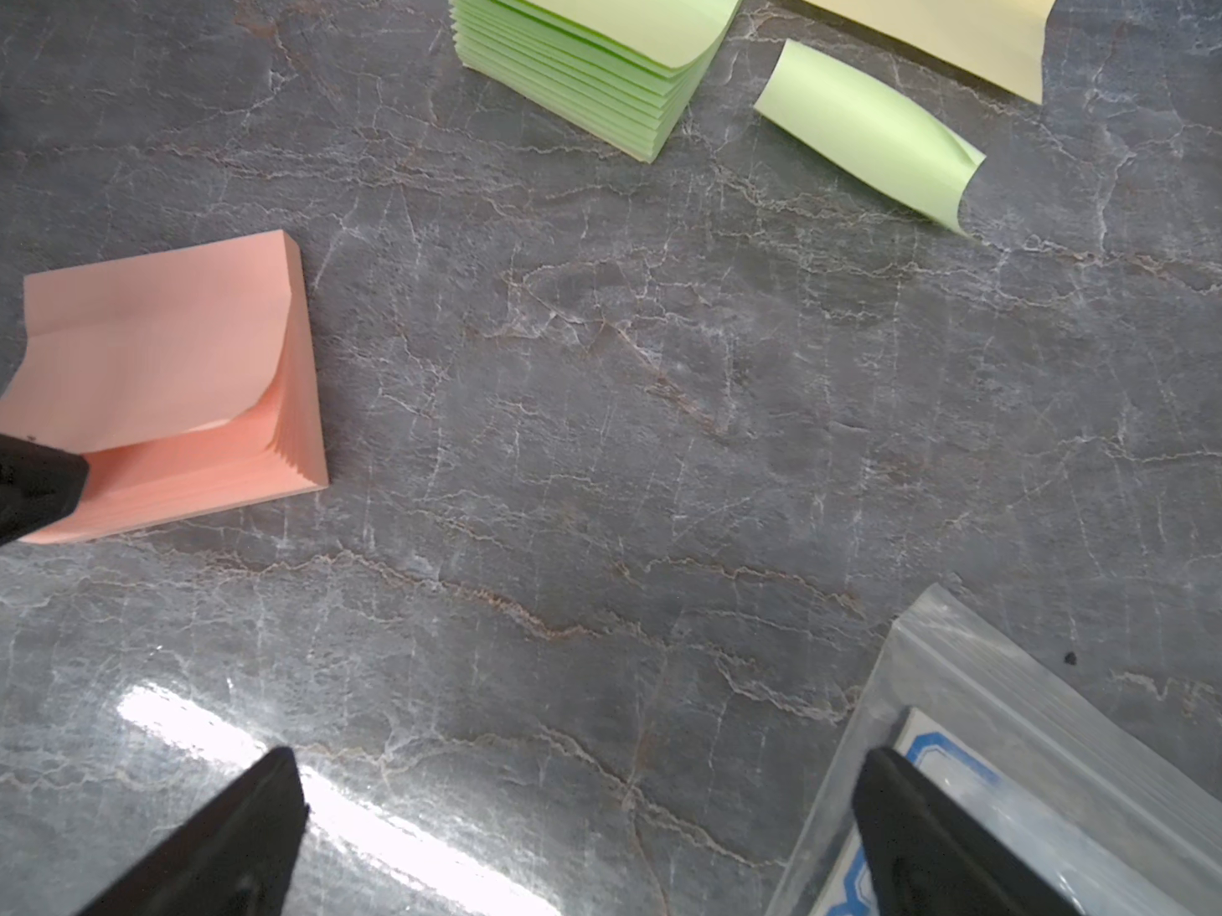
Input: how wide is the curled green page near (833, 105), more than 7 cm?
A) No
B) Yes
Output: A
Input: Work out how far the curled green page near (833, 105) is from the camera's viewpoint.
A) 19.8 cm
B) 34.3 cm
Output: A
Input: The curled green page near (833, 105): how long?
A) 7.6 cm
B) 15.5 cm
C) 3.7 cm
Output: A
